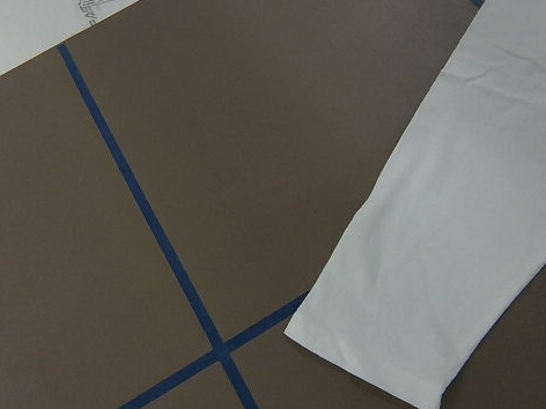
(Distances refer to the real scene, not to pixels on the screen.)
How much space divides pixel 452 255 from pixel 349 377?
13.4cm

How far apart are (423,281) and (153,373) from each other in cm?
24.0

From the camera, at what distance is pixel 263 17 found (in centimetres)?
58.5

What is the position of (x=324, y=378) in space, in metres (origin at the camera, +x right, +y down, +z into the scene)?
(0.041, 0.140, 0.437)

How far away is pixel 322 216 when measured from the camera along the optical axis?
48.9 centimetres

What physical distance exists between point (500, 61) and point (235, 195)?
0.949 feet

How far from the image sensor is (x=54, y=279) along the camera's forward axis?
1.626ft

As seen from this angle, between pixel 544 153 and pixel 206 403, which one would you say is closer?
pixel 206 403

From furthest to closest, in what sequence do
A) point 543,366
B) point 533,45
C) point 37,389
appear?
1. point 533,45
2. point 37,389
3. point 543,366

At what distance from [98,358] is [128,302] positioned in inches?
2.10

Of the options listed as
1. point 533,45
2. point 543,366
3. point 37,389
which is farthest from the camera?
point 533,45

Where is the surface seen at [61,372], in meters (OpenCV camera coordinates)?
(-0.182, 0.145, 0.462)

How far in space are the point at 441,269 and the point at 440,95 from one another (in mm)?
174

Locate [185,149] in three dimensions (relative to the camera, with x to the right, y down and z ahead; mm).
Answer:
(-87, -55, 533)

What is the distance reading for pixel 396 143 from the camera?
0.508 meters

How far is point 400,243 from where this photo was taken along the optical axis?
0.471 metres

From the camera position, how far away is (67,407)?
45.0 cm

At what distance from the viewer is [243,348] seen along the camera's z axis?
45.3 centimetres

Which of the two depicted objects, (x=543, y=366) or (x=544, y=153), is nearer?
(x=543, y=366)

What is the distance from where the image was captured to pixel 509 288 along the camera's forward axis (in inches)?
17.61

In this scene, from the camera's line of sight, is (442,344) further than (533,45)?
No

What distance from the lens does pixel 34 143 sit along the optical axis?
556mm

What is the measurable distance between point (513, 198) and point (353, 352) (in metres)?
0.194
